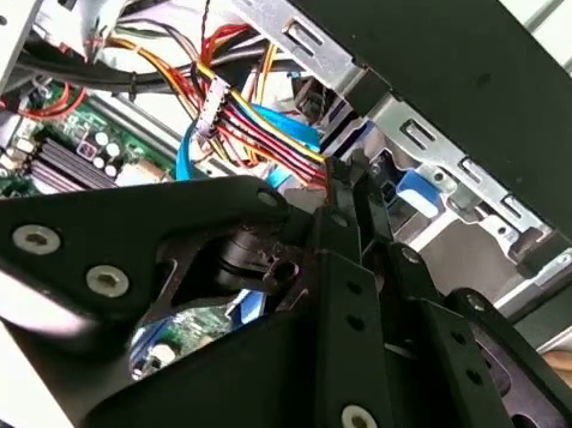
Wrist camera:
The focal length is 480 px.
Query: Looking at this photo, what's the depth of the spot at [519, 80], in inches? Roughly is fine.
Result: 5 in
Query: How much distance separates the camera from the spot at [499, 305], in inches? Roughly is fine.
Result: 7 in
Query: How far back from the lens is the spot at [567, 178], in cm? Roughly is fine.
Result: 15 cm
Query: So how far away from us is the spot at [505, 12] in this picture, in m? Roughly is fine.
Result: 0.13 m
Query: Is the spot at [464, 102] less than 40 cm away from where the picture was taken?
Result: yes
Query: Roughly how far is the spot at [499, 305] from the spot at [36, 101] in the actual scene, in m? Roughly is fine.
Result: 0.30 m
